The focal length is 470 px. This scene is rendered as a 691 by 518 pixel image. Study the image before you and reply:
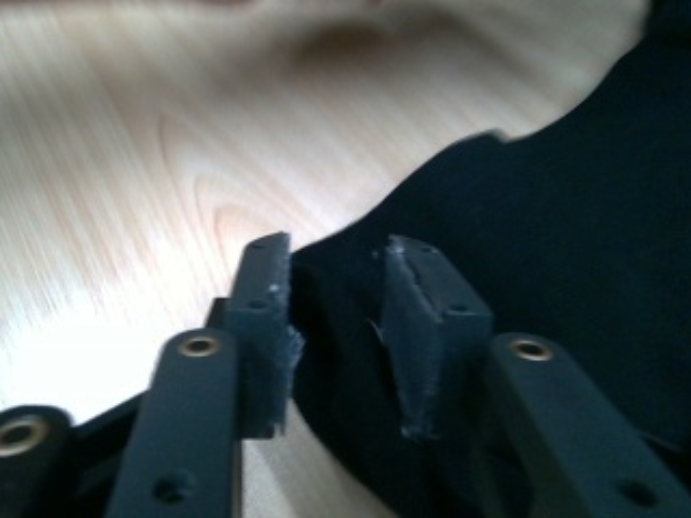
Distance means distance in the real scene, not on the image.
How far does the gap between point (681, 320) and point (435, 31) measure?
13.0 cm

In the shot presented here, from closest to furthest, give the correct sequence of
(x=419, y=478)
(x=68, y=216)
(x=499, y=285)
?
1. (x=419, y=478)
2. (x=499, y=285)
3. (x=68, y=216)

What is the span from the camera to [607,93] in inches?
6.50

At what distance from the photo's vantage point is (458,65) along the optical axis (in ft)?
0.564

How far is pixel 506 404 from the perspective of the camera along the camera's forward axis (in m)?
0.064

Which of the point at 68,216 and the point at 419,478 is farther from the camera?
the point at 68,216

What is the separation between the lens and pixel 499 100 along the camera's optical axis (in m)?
0.163

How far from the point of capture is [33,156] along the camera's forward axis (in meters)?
0.149

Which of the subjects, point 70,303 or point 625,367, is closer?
point 625,367

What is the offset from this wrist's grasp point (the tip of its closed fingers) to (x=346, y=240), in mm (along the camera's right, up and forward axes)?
(2, 11, 3)

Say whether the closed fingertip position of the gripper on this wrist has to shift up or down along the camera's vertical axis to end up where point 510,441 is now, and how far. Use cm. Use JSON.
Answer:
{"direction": "down", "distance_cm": 1.7}

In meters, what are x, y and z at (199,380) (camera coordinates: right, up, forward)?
(-0.019, -0.016, 0.060)

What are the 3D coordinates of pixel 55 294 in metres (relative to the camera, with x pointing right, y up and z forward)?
(-0.082, -0.010, 0.124)

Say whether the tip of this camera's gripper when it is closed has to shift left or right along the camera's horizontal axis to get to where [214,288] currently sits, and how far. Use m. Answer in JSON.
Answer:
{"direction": "left", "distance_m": 0.034}

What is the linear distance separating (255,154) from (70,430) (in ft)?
0.364

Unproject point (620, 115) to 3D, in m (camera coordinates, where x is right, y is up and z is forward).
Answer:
(0.087, 0.046, 0.157)

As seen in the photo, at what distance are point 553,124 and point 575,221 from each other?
47mm

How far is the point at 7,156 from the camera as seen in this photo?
0.149m

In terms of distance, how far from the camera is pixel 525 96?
16.5 centimetres

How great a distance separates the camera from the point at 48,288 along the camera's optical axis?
0.125m

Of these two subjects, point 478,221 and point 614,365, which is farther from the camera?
point 478,221

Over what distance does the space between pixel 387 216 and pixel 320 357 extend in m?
0.044

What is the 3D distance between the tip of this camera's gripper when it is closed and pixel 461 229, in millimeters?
35

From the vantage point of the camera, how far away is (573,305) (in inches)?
4.34

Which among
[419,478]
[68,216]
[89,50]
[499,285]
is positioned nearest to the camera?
[419,478]

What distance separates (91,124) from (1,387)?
9.3 centimetres

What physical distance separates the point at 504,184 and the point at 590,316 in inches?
1.69
